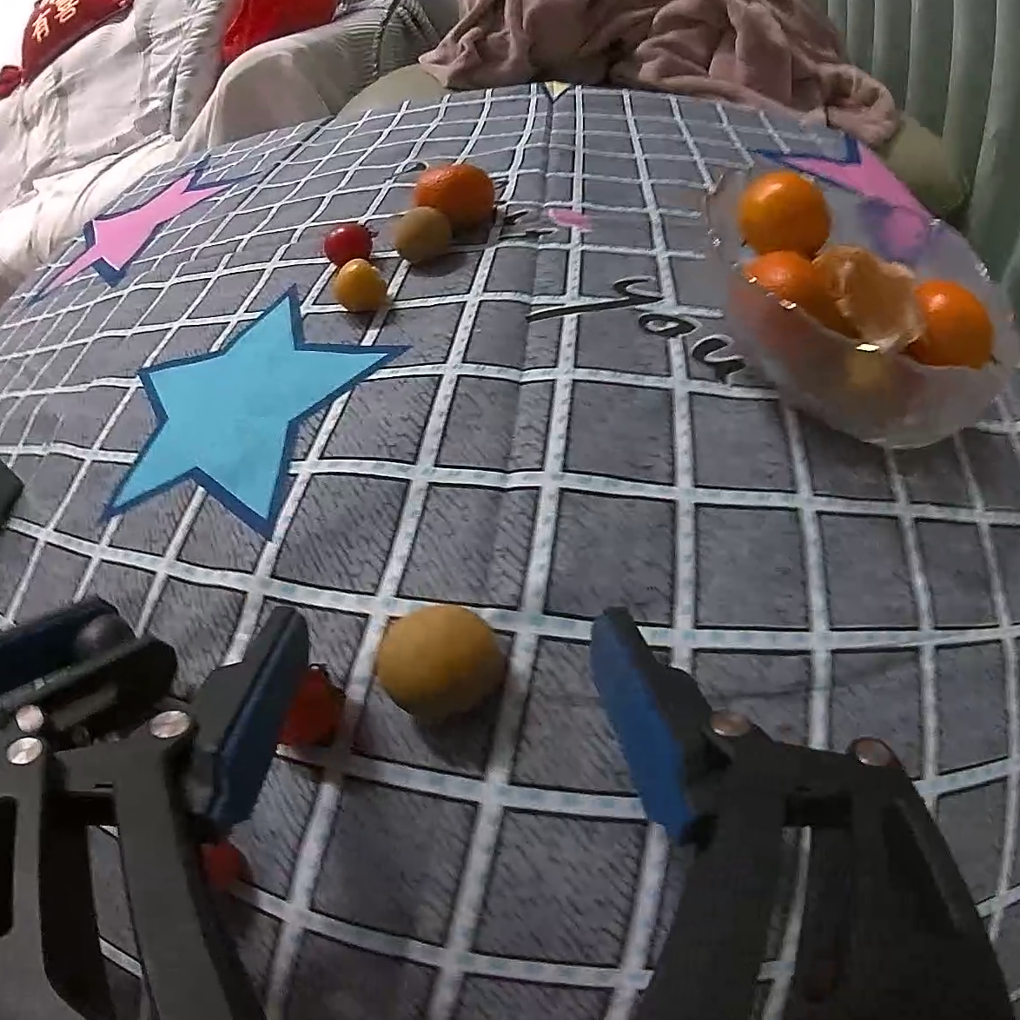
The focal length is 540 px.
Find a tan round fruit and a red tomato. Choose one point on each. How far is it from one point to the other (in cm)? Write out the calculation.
Tan round fruit: pixel (440, 660), depth ≈ 10.7 cm
Red tomato: pixel (353, 241), depth ≈ 22.9 cm
Gap across the image ≈ 15.6 cm
Depth gap = 22.9 − 10.7 = 12.2 cm
Straight-line distance = √(gap across the image² + depth gap²) = √(15.6² + 12.2²) = 19.8 cm
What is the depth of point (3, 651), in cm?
10.5
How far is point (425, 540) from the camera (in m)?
0.15
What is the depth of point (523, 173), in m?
0.27
